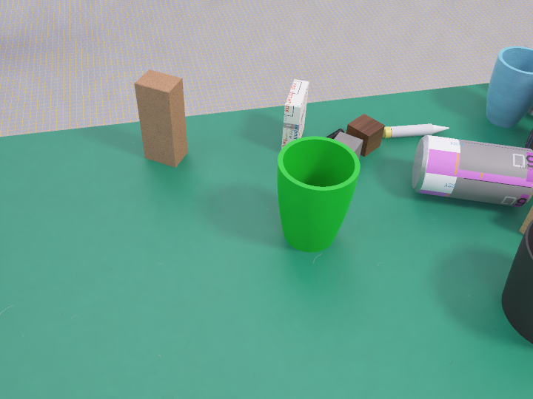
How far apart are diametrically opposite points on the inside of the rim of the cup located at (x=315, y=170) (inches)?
2.7
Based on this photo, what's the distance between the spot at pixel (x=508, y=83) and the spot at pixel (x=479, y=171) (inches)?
6.5
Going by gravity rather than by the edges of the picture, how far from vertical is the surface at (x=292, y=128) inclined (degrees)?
0
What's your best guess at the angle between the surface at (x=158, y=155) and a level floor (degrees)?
90
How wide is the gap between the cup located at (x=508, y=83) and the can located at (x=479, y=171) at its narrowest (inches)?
3.8
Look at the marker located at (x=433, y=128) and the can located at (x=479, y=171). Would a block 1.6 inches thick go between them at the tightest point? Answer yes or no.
Yes
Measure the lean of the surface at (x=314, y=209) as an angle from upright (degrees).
4
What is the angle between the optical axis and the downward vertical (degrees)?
45
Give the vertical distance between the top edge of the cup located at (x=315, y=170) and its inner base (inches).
3.7
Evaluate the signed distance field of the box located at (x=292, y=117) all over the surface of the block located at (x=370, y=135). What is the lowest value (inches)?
2.2
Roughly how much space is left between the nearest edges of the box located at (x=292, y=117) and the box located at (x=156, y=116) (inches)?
4.5
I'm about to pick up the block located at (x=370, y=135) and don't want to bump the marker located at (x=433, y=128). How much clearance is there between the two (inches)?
0.5
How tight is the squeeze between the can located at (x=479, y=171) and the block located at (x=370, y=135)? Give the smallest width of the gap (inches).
2.0
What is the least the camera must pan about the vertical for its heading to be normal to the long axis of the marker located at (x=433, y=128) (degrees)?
9
